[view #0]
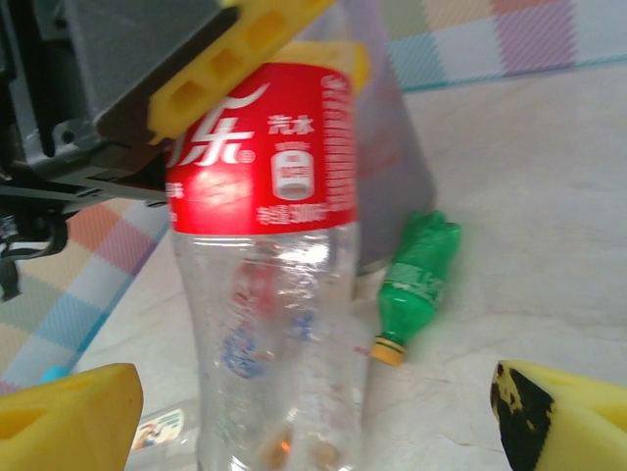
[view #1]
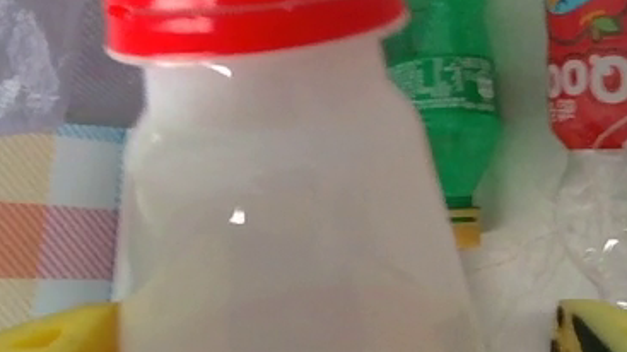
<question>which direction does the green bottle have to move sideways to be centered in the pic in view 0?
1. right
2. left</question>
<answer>2</answer>
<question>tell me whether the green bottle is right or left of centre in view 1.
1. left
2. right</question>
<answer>2</answer>
